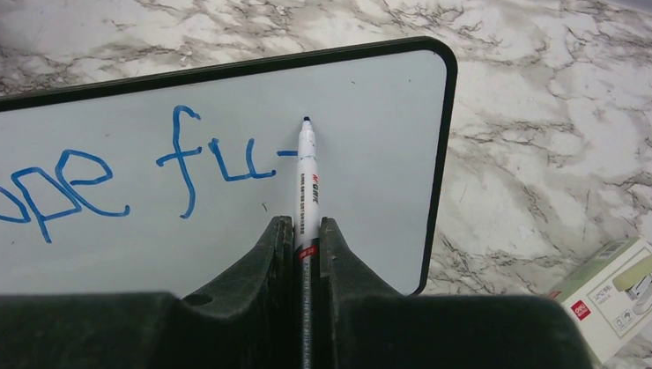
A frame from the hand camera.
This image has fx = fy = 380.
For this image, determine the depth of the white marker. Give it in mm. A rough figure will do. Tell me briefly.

Around 159 millimetres.

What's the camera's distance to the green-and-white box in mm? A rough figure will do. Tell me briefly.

Close to 323 millimetres.

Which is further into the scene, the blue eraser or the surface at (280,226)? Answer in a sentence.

This image doesn't seem to have a blue eraser in it.

